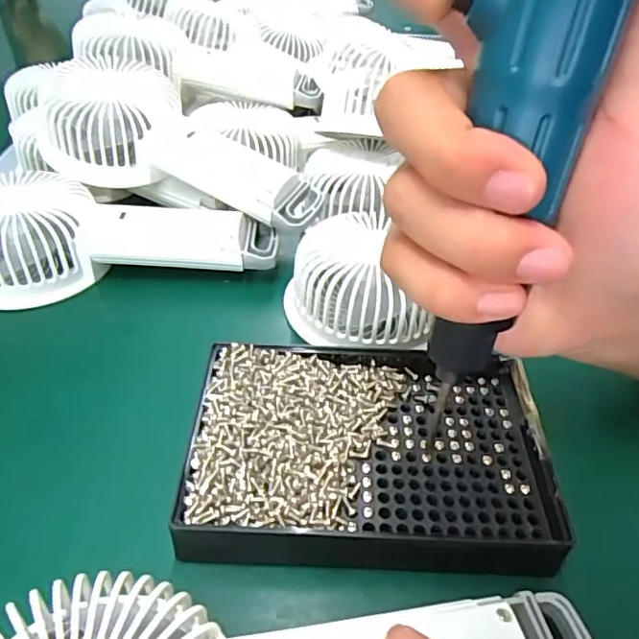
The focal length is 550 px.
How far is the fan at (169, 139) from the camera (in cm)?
33.5
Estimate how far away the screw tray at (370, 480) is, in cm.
22.2
